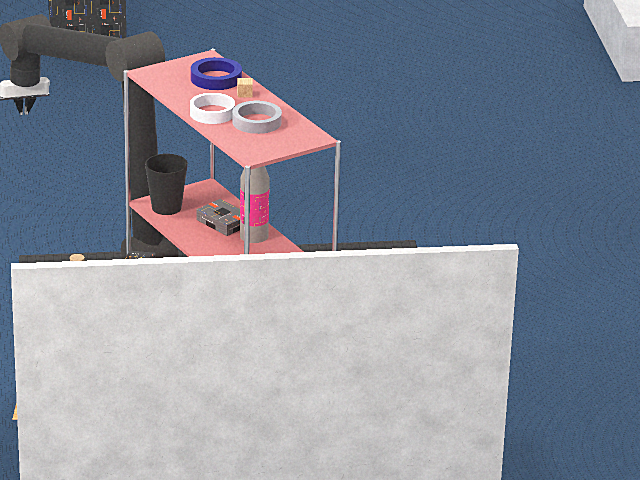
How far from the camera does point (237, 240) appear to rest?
200.46 inches

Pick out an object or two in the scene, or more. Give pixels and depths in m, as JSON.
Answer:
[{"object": "cup", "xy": [166, 182], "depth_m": 5.126}]

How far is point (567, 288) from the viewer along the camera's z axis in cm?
681.1

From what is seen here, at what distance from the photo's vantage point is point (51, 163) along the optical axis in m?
7.372

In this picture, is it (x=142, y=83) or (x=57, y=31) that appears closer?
(x=142, y=83)

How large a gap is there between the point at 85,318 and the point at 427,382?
0.677 metres

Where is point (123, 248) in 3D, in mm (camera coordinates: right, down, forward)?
(-438, 19, 5450)

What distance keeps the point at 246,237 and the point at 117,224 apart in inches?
90.86

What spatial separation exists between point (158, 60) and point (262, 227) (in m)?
0.459

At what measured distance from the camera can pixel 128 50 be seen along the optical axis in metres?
5.205

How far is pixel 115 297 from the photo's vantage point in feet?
14.882

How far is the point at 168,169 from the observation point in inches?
204.74

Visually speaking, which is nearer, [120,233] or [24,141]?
[120,233]

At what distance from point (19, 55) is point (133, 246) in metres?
0.566

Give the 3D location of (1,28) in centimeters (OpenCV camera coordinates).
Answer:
(-73.7, -48.9, 565.7)

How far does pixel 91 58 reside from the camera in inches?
211.08

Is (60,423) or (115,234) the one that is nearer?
(60,423)

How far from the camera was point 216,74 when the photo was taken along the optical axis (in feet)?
16.634
